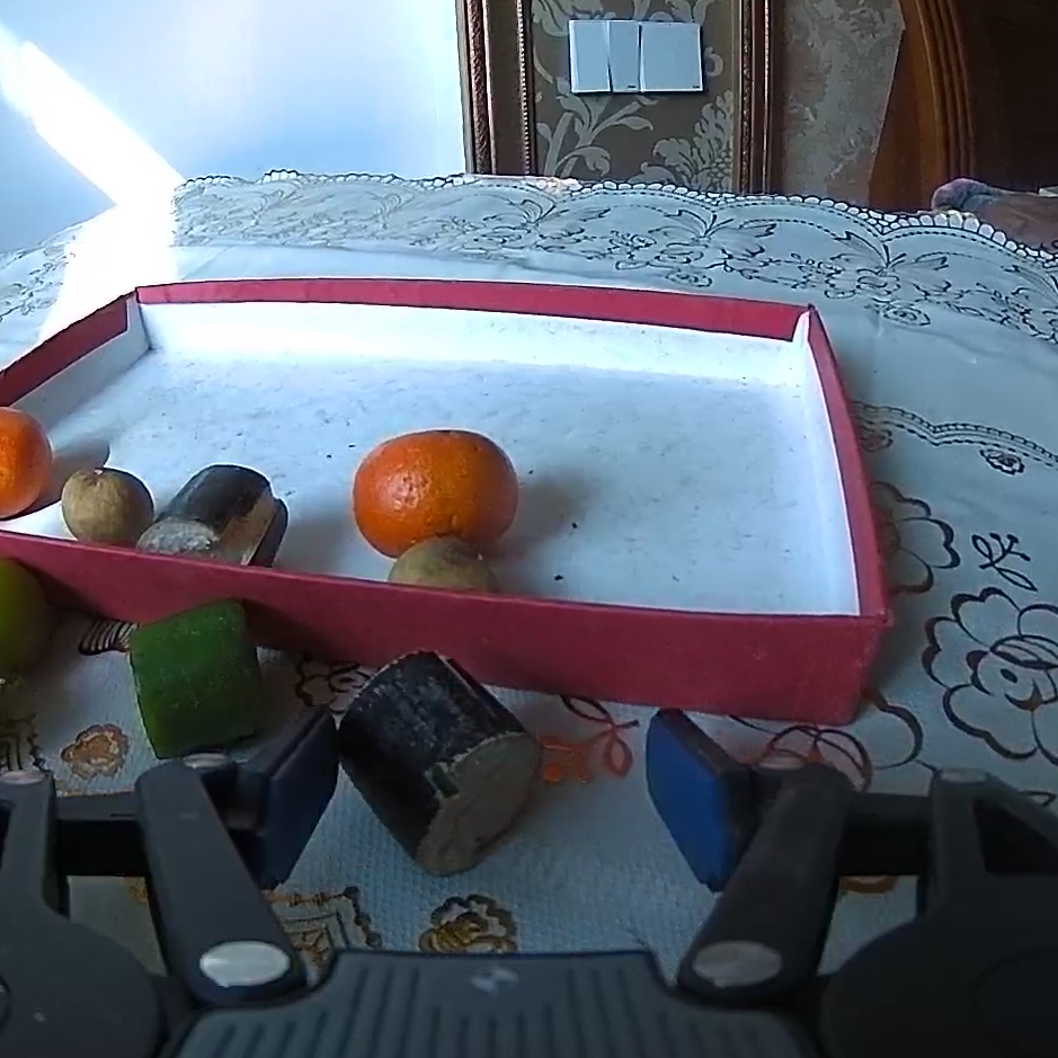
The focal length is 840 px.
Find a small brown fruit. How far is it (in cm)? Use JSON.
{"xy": [437, 560], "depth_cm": 19.7}
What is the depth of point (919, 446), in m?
0.28
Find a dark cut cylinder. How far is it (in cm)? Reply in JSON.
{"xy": [437, 758], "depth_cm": 12.8}
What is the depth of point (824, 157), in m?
1.07
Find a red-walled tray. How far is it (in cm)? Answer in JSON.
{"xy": [694, 514], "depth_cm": 25.3}
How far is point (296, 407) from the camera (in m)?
0.33
